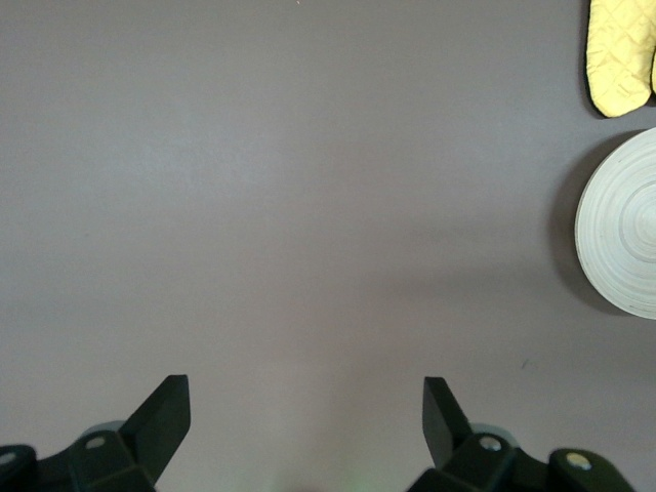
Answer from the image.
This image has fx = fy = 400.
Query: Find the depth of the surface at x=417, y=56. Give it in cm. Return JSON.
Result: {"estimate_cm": 59.6}
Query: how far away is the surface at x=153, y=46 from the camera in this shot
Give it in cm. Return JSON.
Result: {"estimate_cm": 59.0}
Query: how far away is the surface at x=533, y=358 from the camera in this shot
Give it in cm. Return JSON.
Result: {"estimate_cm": 67.2}
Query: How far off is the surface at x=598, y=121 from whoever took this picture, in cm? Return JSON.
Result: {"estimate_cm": 61.3}
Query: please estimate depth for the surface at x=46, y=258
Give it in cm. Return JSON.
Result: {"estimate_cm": 63.9}
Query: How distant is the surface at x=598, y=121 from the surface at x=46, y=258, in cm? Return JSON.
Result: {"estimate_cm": 90.3}
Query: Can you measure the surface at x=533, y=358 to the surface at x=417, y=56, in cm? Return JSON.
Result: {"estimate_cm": 52.7}
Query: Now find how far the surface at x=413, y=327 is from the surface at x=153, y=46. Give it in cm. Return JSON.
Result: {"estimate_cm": 59.7}
